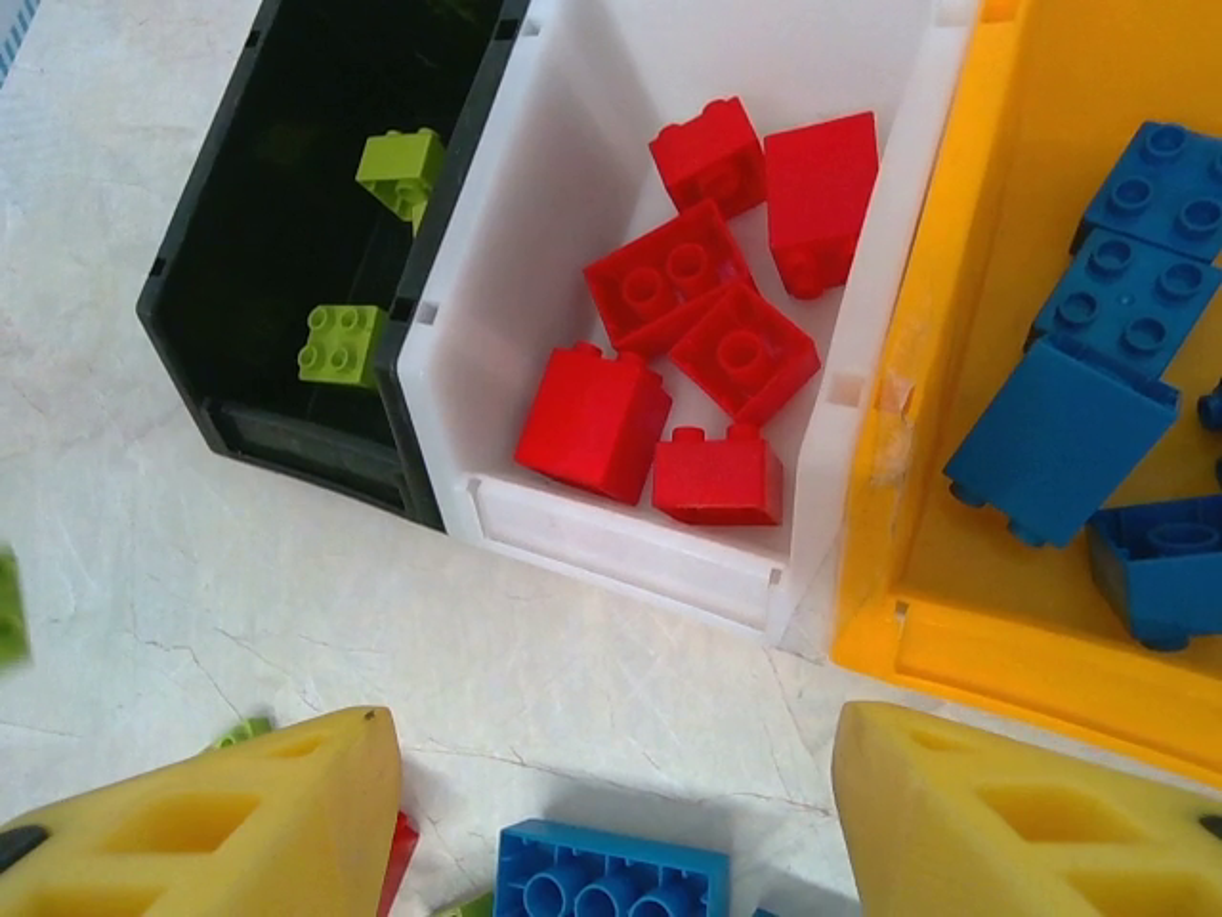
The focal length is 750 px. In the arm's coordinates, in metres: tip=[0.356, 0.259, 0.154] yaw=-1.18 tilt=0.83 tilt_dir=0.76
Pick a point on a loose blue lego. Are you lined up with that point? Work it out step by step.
Loose blue lego: at (611, 883)
Going straight down, the gripper lands at: (790, 715)
Gap right in the picture ≈ -0.048 m
Gap up in the picture ≈ -0.043 m
Picture right, in the arm's axes = (cos(yaw), sin(yaw)) = (cos(-1.18), sin(-1.18)) = (0.381, -0.925)
Picture up, in the arm's axes = (-sin(yaw), cos(yaw)) = (0.925, 0.381)
Move = gap right · picture right + gap up · picture up = -0.048 · (0.381, -0.925) + (-0.043) · (0.925, 0.381) = (-0.058, 0.028) m
Target = tip + move = (0.356, 0.259) + (-0.058, 0.028) = (0.298, 0.287) m
Distance to move = √((-0.058)² + 0.028²) = 0.064 m
Lined up (within 0.02 m)? 0.064 ≥ 0.02, so no
